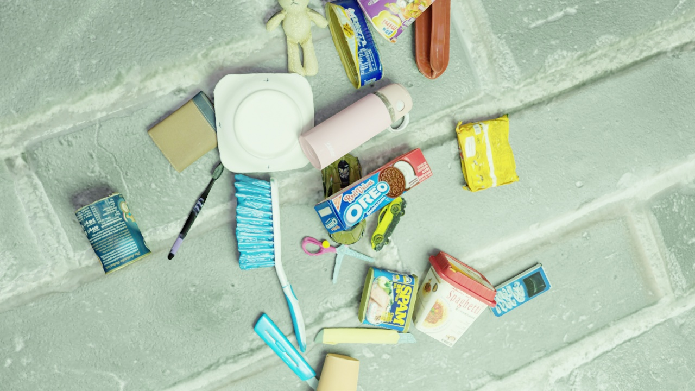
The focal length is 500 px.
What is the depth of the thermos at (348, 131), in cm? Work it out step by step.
Edge pixels: (303, 152), (411, 98)
Real size across the view ≈ 20.4 cm
Apparent size = √((411 - 303)² + (152 - 98)²) = 121 px
Depth = focal length · real size / apparent size = 500 · 20.4 / 121 = 84.3 cm
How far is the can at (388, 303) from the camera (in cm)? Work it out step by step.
Edge pixels: (393, 271), (381, 327)
Real size across the view ≈ 10.0 cm
Apparent size = √((393 - 381)² + (327 - 271)²) = 57 px
Depth = focal length · real size / apparent size = 500 · 10.0 / 57 = 87.7 cm
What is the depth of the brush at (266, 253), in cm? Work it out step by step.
Edge pixels: (268, 181), (302, 353)
Real size across the view ≈ 29.7 cm
Apparent size = √((302 - 268)² + (353 - 181)²) = 175 px
Depth = focal length · real size / apparent size = 500 · 29.7 / 175 = 84.9 cm
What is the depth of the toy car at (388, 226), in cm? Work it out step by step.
Edge pixels: (401, 197), (372, 249)
Real size across the view ≈ 10.4 cm
Apparent size = √((401 - 372)² + (249 - 197)²) = 60 px
Depth = focal length · real size / apparent size = 500 · 10.4 / 60 = 86.7 cm
